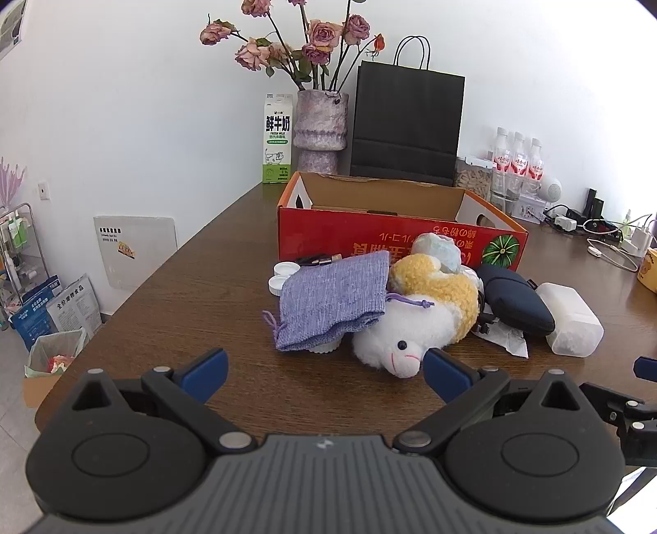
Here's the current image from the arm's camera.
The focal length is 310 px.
[request] Can you tell if the dark blue zip case seen at (513,299) is more than 0.18 m away from the camera? (yes/no)
[reply] Yes.
[request] Camera-to-milk carton seen at (277,137) range? Round it. Reply in plain English.
[reply] Roughly 0.69 m from the viewpoint.
[request] Estimate how far from the lens the black paper bag seen at (406,127) is. Round it. Reply in plain English.
[reply] I'd say 0.64 m.
[request] Is the red cardboard box seen at (369,238) farther from the camera than the purple knit pouch seen at (332,299), or is it the other way around? Reply in plain English.
[reply] Probably the red cardboard box.
[request] Depth reading at the surface at (317,485)? Round it. Reply in plain English.
[reply] Looks like 0.05 m.
[request] Depth estimate for the surface at (154,346), please. Round it. Reply in plain English.
[reply] 0.23 m.
[request] For the surface at (465,122) and the surface at (117,252), whose distance to the camera is larger? Reply in plain English.
[reply] I'd go with the surface at (117,252).
